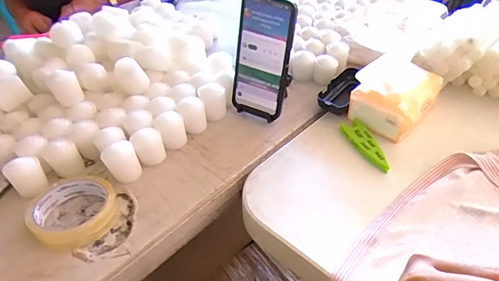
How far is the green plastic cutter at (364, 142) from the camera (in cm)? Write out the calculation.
Edge pixels: (343, 122), (387, 173)
Physical size across the line of sight: about 9.4 cm
Size in the image = sqrt((387 - 343)^2 + (173 - 122)^2) = 67 px
Focal length: about 390 px
Depth = focal length * physical size / size in the image = 390 * 9.4 / 67 = 54.7 cm
